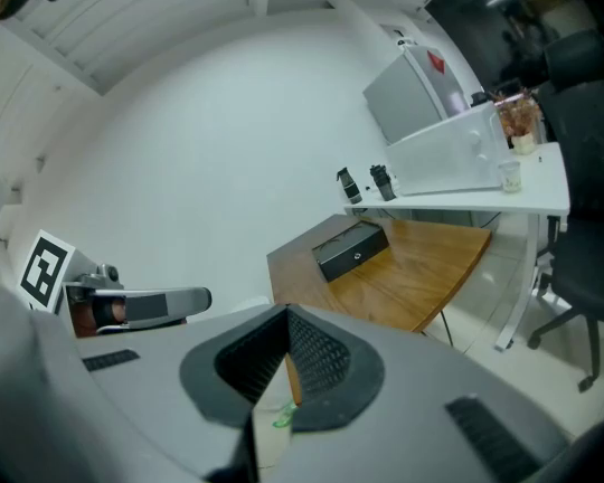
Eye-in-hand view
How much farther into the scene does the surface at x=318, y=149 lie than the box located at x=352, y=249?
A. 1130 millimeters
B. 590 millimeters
B. 590 millimeters
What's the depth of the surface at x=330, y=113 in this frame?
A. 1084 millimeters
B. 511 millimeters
A. 1084 millimeters
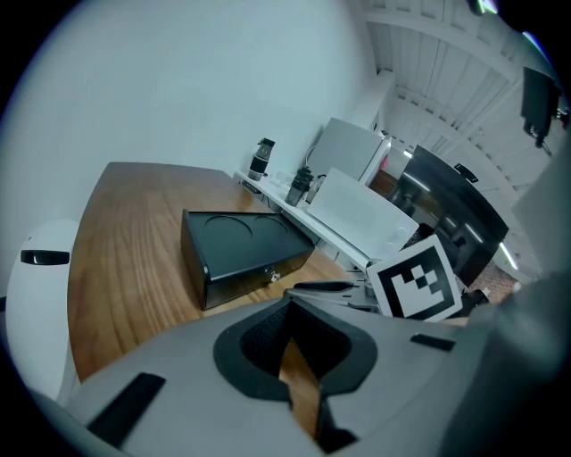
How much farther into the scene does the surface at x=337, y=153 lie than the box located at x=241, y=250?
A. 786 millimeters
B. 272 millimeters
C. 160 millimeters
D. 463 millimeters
A. 786 millimeters
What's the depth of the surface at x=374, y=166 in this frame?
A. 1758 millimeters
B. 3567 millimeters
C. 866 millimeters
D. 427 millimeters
C. 866 millimeters
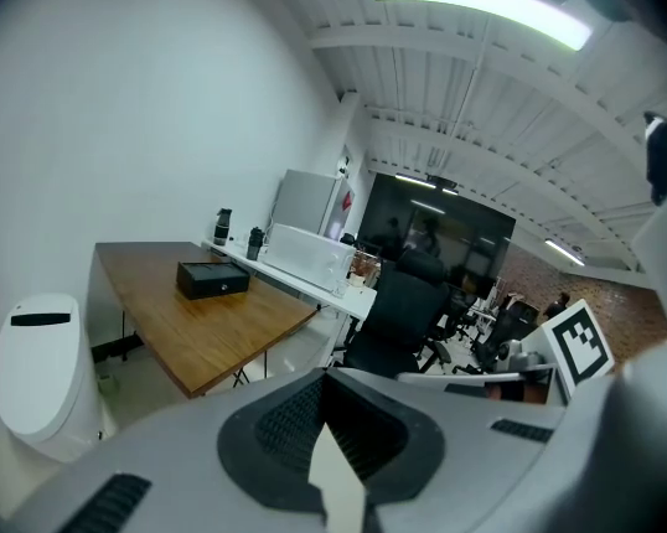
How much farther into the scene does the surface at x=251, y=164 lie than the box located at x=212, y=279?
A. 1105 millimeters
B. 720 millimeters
B. 720 millimeters
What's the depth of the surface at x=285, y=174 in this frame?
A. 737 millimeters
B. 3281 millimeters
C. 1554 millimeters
C. 1554 millimeters
